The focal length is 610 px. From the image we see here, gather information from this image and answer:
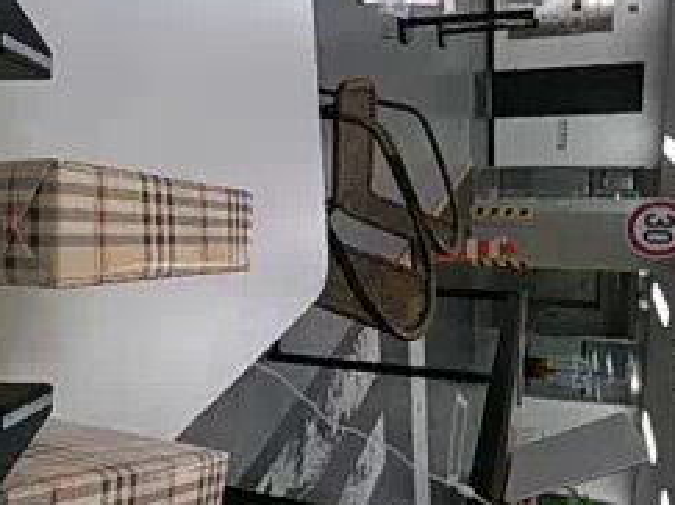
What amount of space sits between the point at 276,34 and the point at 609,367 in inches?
394.69

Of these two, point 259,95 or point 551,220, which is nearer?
point 259,95

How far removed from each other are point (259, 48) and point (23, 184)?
1.183ft

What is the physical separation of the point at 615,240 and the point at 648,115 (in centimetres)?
329.1

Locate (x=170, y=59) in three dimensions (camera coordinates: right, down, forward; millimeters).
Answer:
(-103, -119, 363)

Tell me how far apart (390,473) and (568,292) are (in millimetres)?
6017

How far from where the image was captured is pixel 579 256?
6.255 m

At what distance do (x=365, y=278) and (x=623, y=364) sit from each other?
29.632ft

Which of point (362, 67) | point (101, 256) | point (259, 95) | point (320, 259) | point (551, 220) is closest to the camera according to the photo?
point (101, 256)

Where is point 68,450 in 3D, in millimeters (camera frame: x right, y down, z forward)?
(-83, 61, 184)

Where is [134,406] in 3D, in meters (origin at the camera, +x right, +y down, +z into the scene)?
(-0.115, 0.087, 0.340)

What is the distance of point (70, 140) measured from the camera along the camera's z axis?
0.945 feet

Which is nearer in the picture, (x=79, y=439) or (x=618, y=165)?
(x=79, y=439)

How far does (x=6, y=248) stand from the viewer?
0.139 m

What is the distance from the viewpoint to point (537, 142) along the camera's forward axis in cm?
887.1

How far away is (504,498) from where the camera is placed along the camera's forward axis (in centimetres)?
111.3

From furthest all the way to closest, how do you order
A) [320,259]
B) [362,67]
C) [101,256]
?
1. [362,67]
2. [320,259]
3. [101,256]

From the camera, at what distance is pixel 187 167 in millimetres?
384

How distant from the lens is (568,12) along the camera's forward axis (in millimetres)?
8305

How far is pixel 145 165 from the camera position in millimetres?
343

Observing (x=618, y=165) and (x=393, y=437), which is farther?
(x=618, y=165)

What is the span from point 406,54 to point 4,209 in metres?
4.770

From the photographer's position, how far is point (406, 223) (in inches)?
74.67
